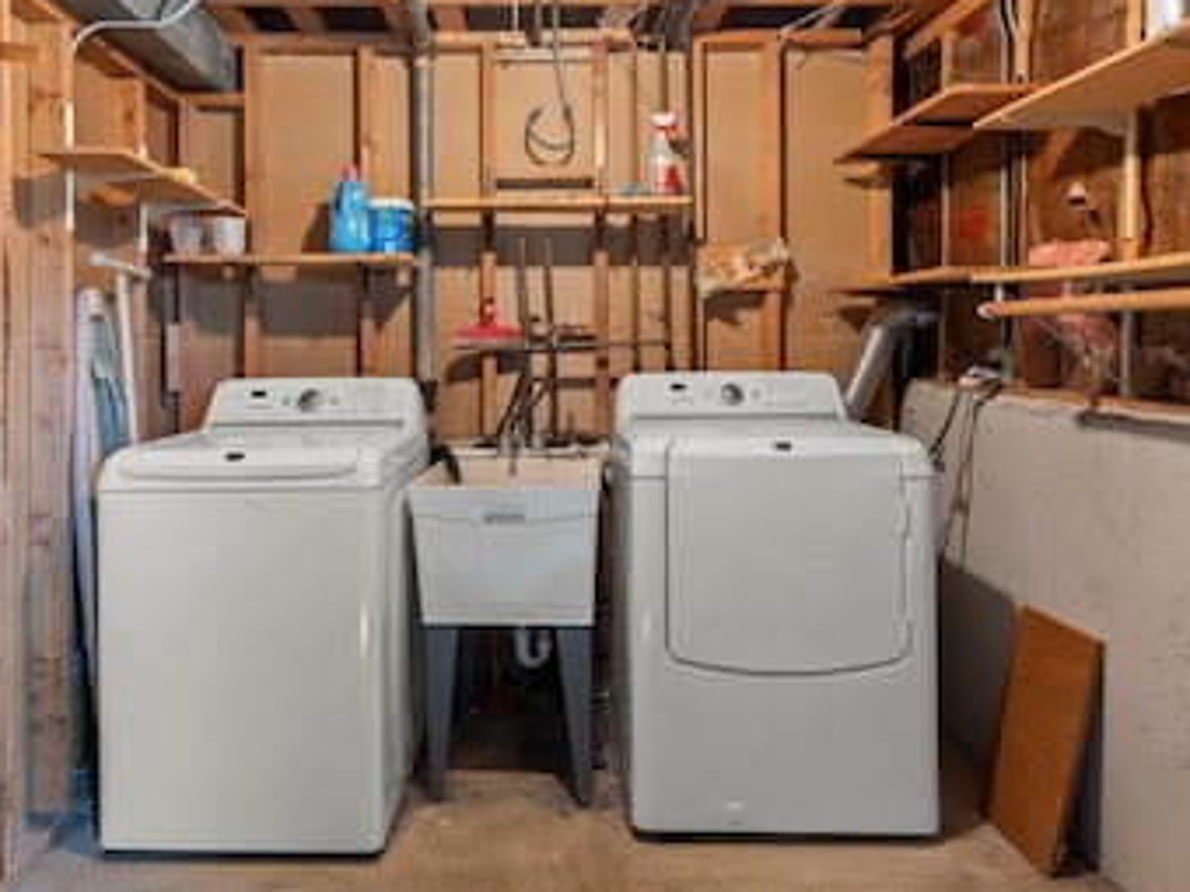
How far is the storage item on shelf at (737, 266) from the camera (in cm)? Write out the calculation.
Edges: (695, 275), (791, 255)
Actual size ≈ 34.2 cm
Size in pixels = √((791 - 695)² + (275 - 255)²) = 98 px
Focal length ≈ 890 px
Depth = focal length · actual size / size in pixels = 890 · 34.2 / 98 = 310.6 cm
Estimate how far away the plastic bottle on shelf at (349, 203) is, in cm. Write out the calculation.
Edges: (350, 165), (349, 254)
Actual size ≈ 29.7 cm
Size in pixels = √((350 - 349)² + (254 - 165)²) = 89 px
Depth = focal length · actual size / size in pixels = 890 · 29.7 / 89 = 297.0 cm
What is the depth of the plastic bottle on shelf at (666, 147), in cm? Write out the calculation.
Edges: (663, 110), (667, 195)
Actual size ≈ 28.8 cm
Size in pixels = √((667 - 663)² + (195 - 110)²) = 85 px
Depth = focal length · actual size / size in pixels = 890 · 28.8 / 85 = 301.6 cm
